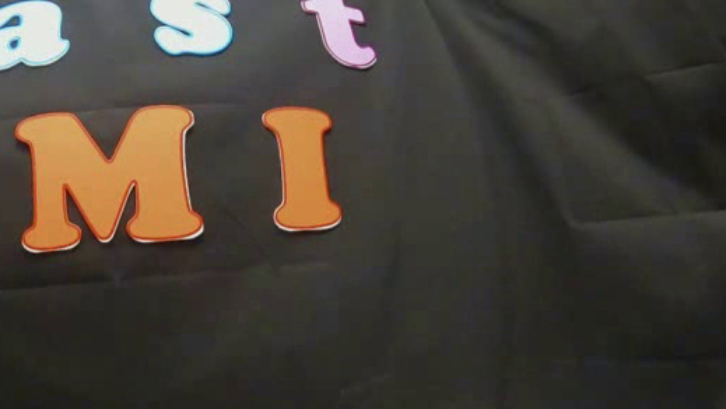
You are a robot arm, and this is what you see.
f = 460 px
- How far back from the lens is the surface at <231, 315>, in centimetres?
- Somewhere near 86.0 cm.
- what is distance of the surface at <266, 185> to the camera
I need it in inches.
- Somewhere near 37.9 in.
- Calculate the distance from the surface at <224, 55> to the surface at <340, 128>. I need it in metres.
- 0.327 m or so.
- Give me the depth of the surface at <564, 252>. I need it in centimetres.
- About 112.9 cm.
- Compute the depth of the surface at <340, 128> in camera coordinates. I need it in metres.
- It's roughly 1.090 m from the lens.
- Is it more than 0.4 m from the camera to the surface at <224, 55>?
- Yes
